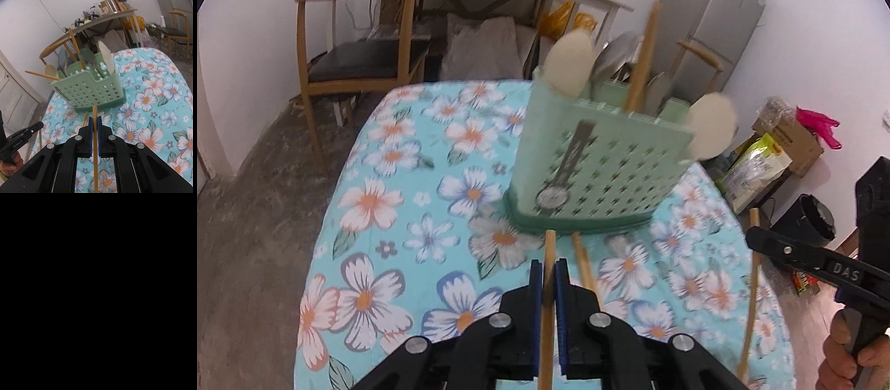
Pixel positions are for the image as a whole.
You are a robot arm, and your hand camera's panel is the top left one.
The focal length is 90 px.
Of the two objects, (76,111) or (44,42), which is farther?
(44,42)

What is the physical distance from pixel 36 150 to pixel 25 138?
207 millimetres

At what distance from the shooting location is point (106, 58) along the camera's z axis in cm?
14.2

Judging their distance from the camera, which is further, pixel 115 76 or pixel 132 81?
pixel 132 81

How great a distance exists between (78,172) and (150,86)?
30.5 cm

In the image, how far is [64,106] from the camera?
0.351 meters

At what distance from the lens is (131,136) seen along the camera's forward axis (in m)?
0.181

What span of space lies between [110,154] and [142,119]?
0.519ft

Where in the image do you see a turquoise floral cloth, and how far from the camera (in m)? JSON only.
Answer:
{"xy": [160, 104], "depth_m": 0.185}

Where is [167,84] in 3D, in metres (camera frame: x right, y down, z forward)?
(0.203, -0.035, 0.203)

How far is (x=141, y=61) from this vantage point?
314 mm

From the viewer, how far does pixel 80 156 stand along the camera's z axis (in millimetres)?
65

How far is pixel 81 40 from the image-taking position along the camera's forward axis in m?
1.578

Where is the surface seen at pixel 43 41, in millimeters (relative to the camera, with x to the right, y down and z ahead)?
(-1107, -1168, 1410)

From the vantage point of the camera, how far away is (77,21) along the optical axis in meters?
1.026

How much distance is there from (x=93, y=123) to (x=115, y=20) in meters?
1.920

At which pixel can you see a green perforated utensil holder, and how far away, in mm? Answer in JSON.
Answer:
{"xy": [94, 92], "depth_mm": 221}

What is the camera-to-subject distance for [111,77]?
189mm
